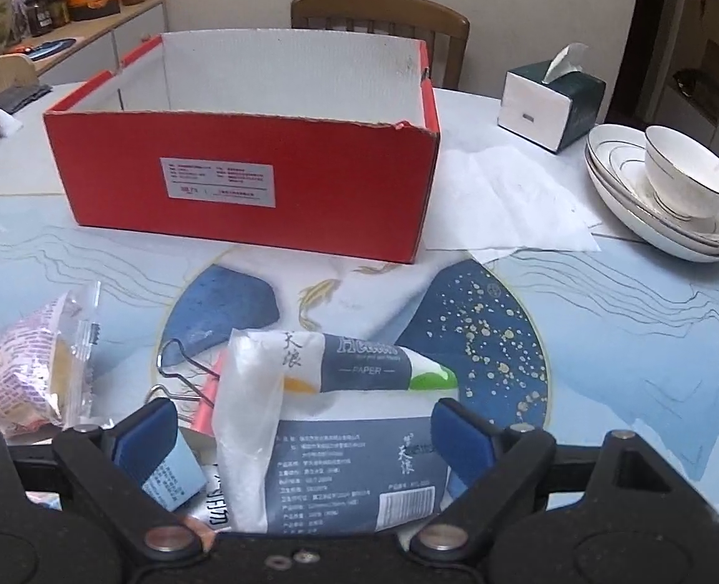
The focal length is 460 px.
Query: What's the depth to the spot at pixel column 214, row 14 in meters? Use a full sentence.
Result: The spot at pixel column 214, row 14 lies at roughly 1.056m from the camera.
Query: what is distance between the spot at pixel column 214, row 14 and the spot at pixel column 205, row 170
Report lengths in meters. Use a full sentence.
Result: The Euclidean distance from the spot at pixel column 214, row 14 to the spot at pixel column 205, row 170 measures 1.056m.
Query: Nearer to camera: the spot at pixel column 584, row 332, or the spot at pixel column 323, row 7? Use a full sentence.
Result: Between the spot at pixel column 584, row 332 and the spot at pixel column 323, row 7, the one that comes first in depth is the spot at pixel column 584, row 332.
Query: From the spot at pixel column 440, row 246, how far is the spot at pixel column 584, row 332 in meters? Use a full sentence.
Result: A straight line from the spot at pixel column 440, row 246 to the spot at pixel column 584, row 332 would be 0.128m long.
